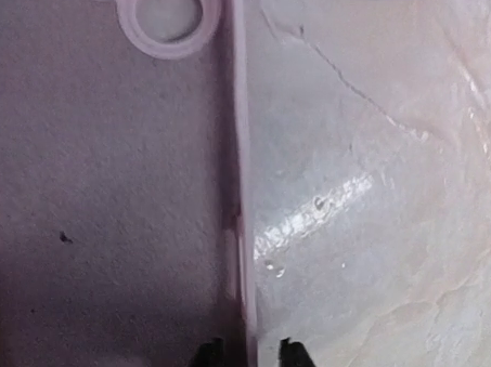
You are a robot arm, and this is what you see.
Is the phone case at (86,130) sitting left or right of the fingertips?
left
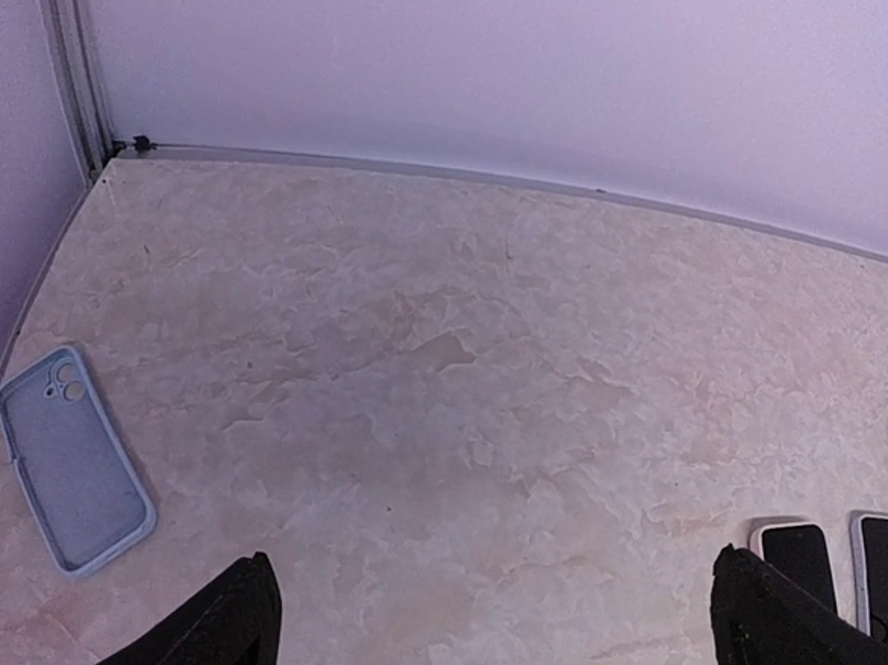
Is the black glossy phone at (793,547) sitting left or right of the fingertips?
right
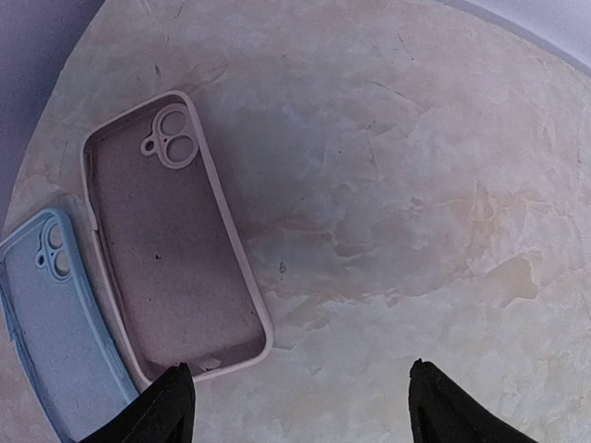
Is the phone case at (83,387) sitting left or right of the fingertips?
left
